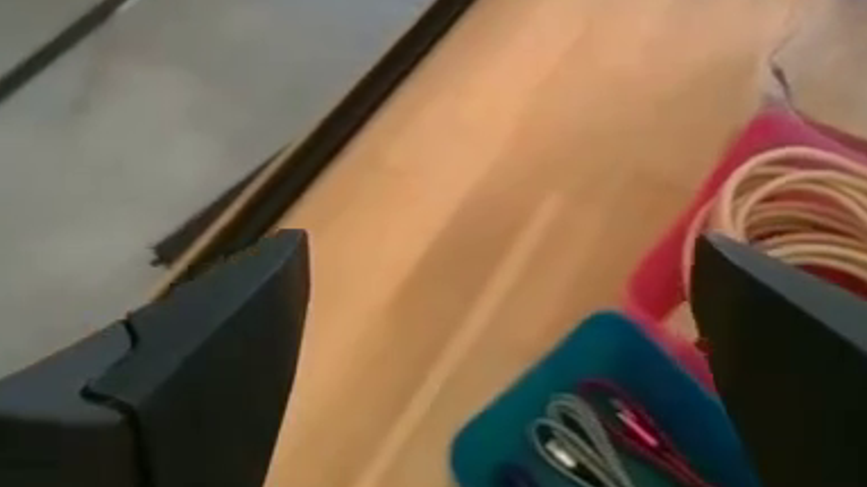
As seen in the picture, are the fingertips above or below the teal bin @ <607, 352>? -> above
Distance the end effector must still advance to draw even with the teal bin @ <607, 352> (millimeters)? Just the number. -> 247
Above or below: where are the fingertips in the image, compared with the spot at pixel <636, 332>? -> above
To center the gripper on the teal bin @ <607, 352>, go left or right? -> right
